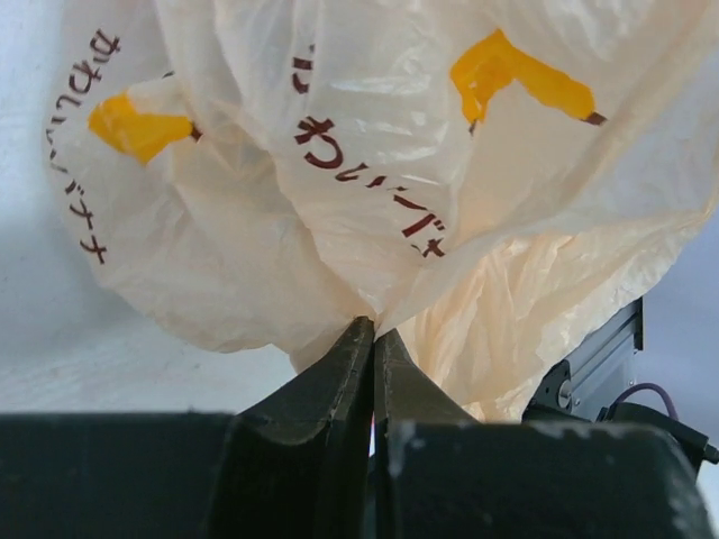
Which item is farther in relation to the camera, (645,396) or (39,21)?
(645,396)

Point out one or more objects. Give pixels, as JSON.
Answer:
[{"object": "plastic bag", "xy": [255, 225]}]

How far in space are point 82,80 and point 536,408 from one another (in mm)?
415

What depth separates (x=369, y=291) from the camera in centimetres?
14.0

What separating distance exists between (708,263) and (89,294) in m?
0.627

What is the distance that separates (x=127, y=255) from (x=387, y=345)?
104 millimetres

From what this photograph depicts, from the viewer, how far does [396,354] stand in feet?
0.359

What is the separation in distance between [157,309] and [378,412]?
0.116 meters

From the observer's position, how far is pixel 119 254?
171mm

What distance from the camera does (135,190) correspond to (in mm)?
163

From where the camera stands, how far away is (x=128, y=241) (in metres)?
0.169

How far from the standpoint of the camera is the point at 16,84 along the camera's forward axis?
190mm

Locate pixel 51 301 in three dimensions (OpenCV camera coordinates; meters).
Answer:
(-0.124, 0.013, 0.203)

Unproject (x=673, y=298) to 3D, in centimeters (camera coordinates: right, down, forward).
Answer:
(39.9, 3.6, 58.8)

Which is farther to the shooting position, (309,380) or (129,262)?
(129,262)

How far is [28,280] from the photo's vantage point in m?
0.197

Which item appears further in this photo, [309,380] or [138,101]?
[138,101]

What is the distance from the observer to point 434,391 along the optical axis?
8.8cm
